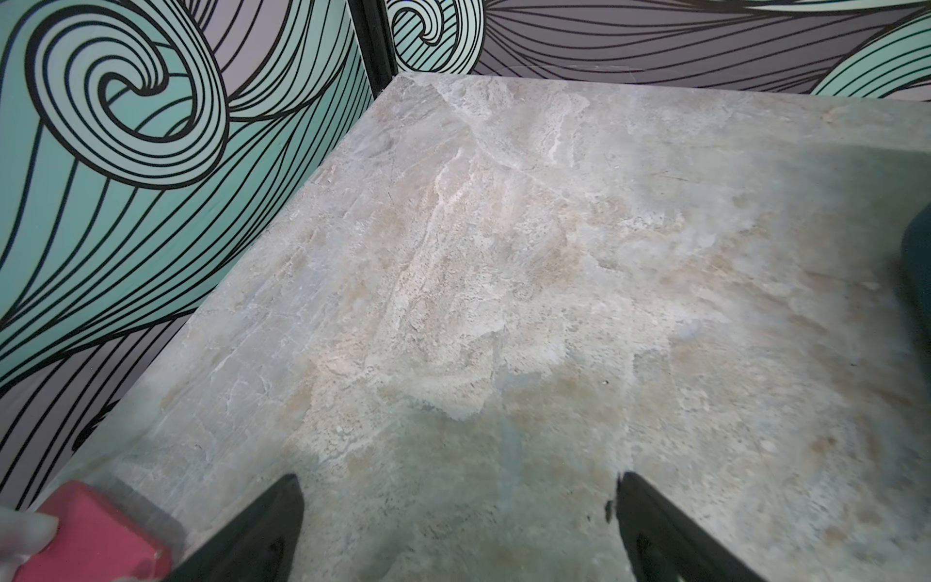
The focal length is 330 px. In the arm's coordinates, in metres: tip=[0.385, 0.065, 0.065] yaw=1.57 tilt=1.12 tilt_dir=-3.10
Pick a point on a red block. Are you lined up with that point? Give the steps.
Red block: pixel (90, 534)
Going straight down, the gripper lands at: (469, 513)
Error right in the image ~ -0.160 m
Error up in the image ~ -0.004 m
Image right, in the arm's axes = (cos(yaw), sin(yaw)) = (cos(1.57), sin(1.57)) = (0.001, 1.000)
Image up, in the arm's axes = (-sin(yaw), cos(yaw)) = (-1.000, 0.001)
Move = error right * image right + error up * image up = -0.160 * (0.001, 1.000) + (-0.004) * (-1.000, 0.001) = (0.004, -0.160) m
Goal = tip + move = (0.385, 0.065) + (0.004, -0.160) = (0.389, -0.095) m
Length of the move = sqrt(0.004**2 + (-0.160)**2) = 0.160 m
Lined up (within 0.02 m)? 0.160 >= 0.02, so no
